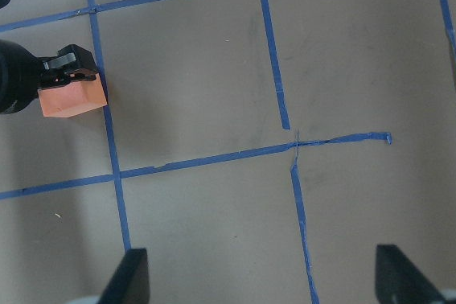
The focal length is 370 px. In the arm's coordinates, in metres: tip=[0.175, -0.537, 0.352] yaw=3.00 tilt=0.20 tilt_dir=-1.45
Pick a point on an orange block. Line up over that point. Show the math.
Orange block: pixel (75, 99)
Spot straight below the gripper: (257, 186)
Gap right in the picture ≈ -0.219 m
Gap up in the picture ≈ 0.115 m
Picture right, in the arm's axes = (cos(yaw), sin(yaw)) = (cos(3.00), sin(3.00)) = (-0.990, 0.141)
Picture up, in the arm's axes = (-sin(yaw), cos(yaw)) = (-0.141, -0.990)
Move = gap right · picture right + gap up · picture up = -0.219 · (-0.990, 0.141) + 0.115 · (-0.141, -0.990) = (0.201, -0.145) m
Goal = tip + move = (0.175, -0.537) + (0.201, -0.145) = (0.376, -0.682) m
Length of the move = √(0.201² + (-0.145)²) = 0.248 m
Lined up to begin with (within 0.02 m)? 0.248 ≥ 0.02, so no
